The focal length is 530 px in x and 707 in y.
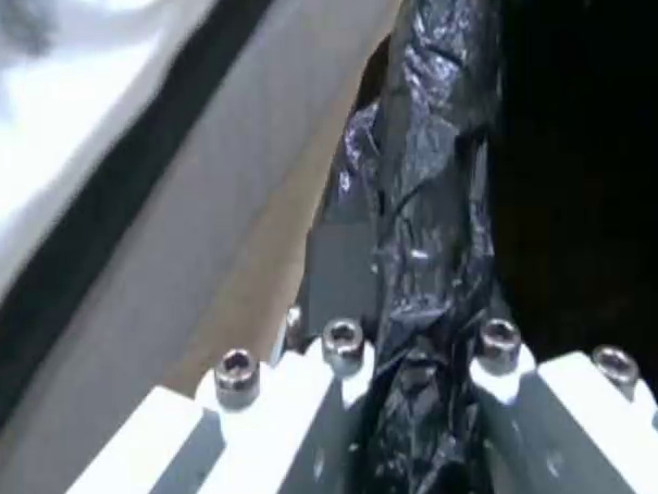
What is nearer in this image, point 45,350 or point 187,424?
point 187,424

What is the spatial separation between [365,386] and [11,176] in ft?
0.78

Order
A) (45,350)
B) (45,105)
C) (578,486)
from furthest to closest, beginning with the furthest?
(45,350), (45,105), (578,486)

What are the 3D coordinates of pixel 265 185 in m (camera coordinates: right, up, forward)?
(-0.075, 0.056, 0.633)

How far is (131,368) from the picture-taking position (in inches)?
18.27

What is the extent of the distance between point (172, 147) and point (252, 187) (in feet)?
0.57

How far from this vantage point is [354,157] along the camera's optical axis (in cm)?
12.4

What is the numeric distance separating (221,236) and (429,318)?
49.0 cm

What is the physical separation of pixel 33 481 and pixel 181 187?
201 mm

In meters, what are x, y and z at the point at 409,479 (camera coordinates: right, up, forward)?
(0.014, -0.030, 0.092)

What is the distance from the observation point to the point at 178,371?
0.56m

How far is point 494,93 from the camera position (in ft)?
0.39

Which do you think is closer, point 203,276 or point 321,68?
point 203,276

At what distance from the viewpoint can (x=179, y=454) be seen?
0.07 meters

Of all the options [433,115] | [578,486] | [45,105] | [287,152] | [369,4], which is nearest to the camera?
[578,486]

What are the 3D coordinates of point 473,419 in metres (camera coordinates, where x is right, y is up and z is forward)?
(0.026, -0.023, 0.096)

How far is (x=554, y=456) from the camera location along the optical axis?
80mm

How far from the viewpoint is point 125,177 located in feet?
1.29

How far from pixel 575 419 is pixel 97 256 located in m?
0.37

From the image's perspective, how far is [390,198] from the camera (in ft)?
0.35

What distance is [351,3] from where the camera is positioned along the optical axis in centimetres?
71.0

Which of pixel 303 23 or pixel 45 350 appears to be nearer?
pixel 45 350

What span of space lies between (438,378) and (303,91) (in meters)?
0.58
